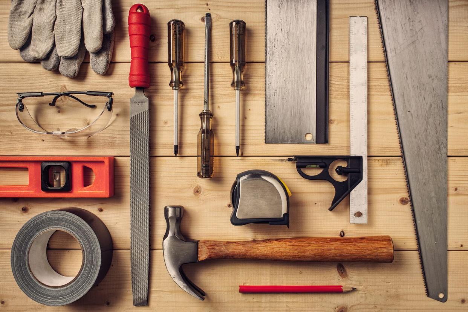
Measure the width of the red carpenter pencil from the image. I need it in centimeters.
0.8 cm wide.

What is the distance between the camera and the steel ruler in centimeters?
Somewhere near 55.0 cm.

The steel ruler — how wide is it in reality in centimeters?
Close to 2.5 cm.

